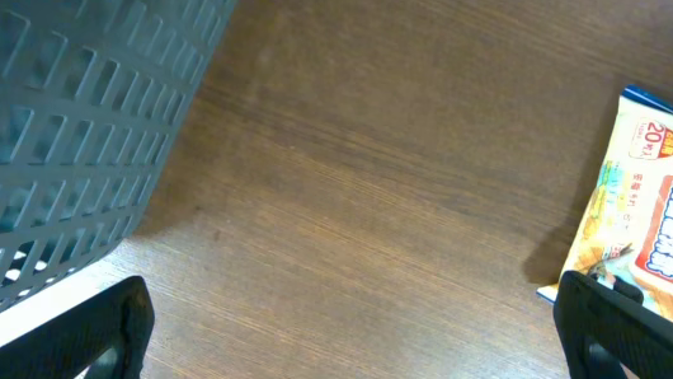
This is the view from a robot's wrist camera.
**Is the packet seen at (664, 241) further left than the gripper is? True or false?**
false

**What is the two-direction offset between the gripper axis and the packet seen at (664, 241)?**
Right: 27.1 centimetres, down: 15.6 centimetres.

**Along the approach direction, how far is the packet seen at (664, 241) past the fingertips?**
Approximately 21.6 centimetres.

